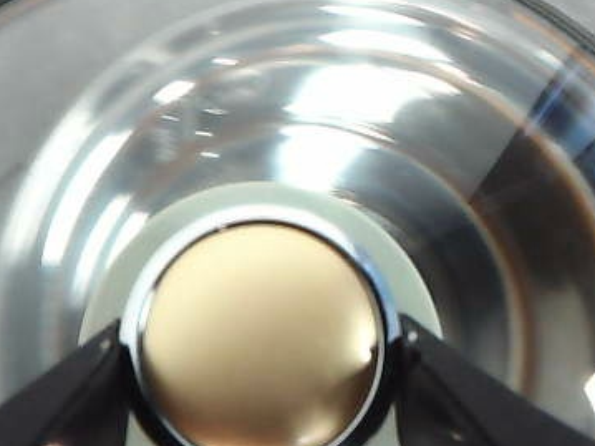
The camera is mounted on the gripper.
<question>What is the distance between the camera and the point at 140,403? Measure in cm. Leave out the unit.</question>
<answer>11.3</answer>
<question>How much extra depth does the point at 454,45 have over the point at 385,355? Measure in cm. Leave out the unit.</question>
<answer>7.9</answer>
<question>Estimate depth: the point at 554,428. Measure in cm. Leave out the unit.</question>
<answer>9.4</answer>
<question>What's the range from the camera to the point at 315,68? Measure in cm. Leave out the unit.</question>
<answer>20.2</answer>
